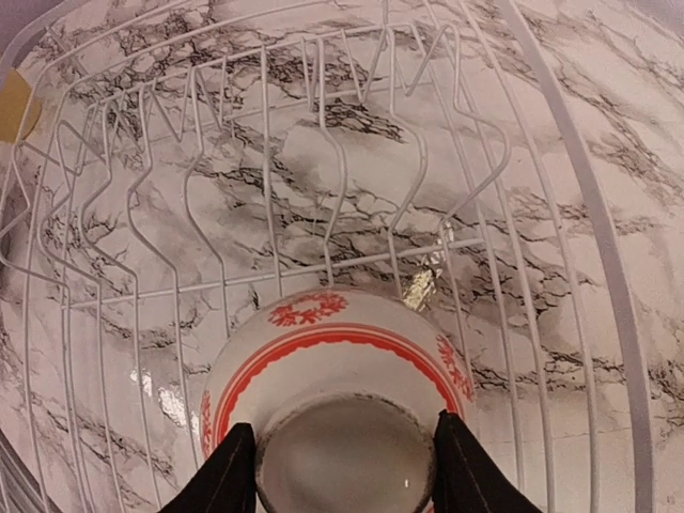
The point at <454, 437> sits 7.9cm from the camera.
Between the point at <597, 338> and the point at <217, 49>, the one lying at greater depth is the point at <217, 49>.
The distance from the camera to the point at <495, 115> comes out to 22.6cm.
The point at <374, 131> and the point at <45, 322> are 29.2cm apart.
In camera coordinates, the point at <45, 322> has a depth of 23.1cm.
The vector from the point at <495, 115> to the point at <454, 437> has a length of 21.9cm.
The distance from the camera to the point at <316, 175> is 23.0cm.
The range from the camera to the point at <374, 131> is 23.3cm.
